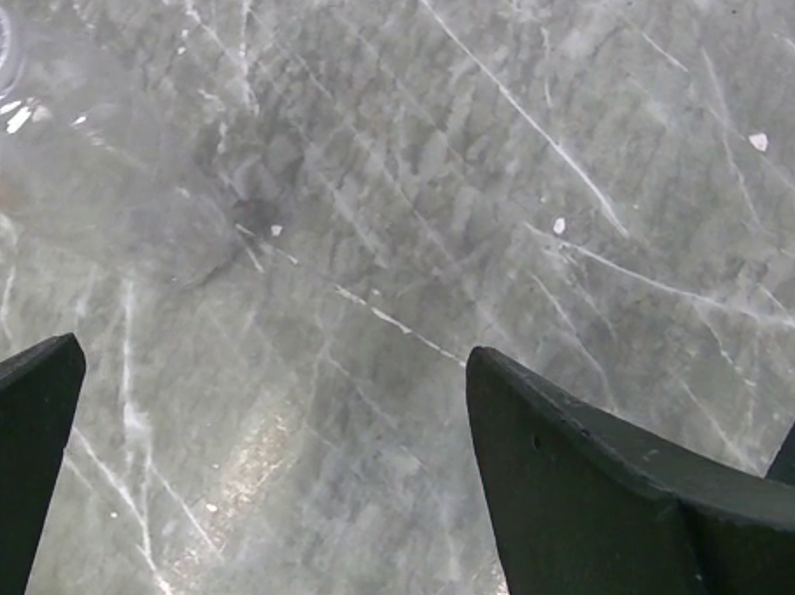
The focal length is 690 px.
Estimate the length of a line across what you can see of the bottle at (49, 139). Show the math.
Physical size: about 5.9 cm
Endpoints: (3, 212), (104, 56)
Size in the image = sqrt((104 - 3)^2 + (212 - 56)^2) = 186 px
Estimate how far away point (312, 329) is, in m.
0.346
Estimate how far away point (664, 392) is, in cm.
31.8
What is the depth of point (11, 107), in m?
0.183
